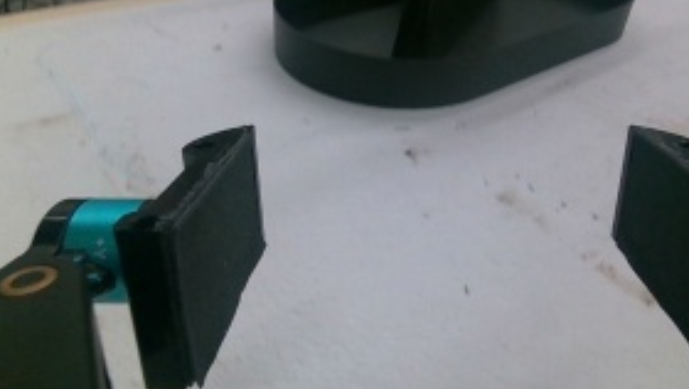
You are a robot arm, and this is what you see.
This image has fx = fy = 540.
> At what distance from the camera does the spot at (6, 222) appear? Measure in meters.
~0.216 meters
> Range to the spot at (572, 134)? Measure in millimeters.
~275 millimeters
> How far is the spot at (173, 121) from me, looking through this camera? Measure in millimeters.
~272 millimeters
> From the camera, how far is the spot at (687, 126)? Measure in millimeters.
~285 millimeters
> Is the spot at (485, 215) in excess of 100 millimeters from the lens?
yes
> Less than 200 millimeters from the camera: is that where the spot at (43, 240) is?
yes
